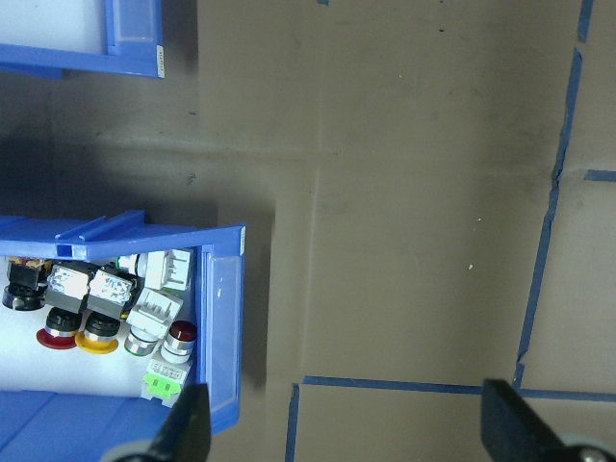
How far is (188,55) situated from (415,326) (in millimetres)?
344

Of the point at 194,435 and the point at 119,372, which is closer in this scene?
the point at 194,435

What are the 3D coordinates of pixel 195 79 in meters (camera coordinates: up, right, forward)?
(0.137, -0.105, 0.403)

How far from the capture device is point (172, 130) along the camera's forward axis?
413 millimetres

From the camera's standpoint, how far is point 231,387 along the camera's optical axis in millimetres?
377

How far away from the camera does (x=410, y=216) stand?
43.4 centimetres

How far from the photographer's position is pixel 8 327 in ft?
1.423

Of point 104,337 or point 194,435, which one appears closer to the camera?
point 194,435

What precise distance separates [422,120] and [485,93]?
6.2 cm

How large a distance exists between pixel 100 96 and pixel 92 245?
0.599 feet

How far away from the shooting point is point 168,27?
1.288 feet

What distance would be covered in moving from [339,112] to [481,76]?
133 mm

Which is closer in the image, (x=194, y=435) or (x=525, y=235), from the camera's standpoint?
(x=194, y=435)

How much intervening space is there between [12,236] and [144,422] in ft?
0.712

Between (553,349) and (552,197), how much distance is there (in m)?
0.165

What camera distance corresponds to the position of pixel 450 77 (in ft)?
1.326

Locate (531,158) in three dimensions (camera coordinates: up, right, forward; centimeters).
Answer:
(6.8, 20.8, 42.1)

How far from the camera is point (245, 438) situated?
0.492 m

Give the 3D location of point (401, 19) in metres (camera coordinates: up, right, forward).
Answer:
(0.186, 0.079, 0.393)

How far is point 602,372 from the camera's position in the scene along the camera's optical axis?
18.77 inches

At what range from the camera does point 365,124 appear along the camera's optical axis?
413 millimetres
